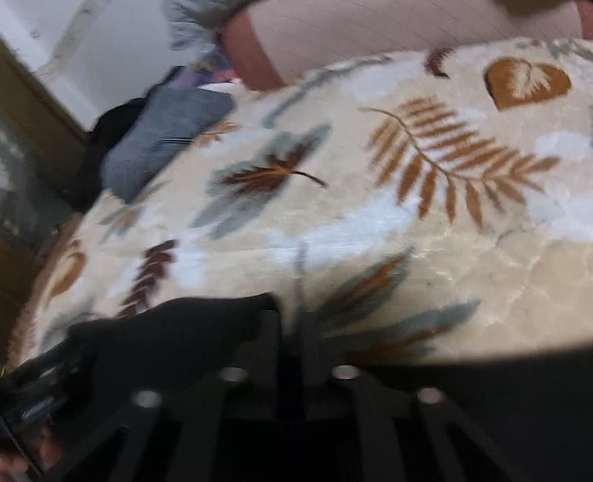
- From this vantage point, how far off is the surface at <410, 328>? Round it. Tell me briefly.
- About 13 cm from the camera.
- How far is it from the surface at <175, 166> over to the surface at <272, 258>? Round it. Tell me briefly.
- 28 cm
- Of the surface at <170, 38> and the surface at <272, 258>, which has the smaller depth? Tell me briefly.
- The surface at <272, 258>, I think.
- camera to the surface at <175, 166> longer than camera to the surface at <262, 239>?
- yes
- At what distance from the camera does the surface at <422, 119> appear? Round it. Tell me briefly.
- About 22 cm from the camera.
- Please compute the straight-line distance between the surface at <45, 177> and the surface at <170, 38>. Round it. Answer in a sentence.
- It comes to 83 cm.
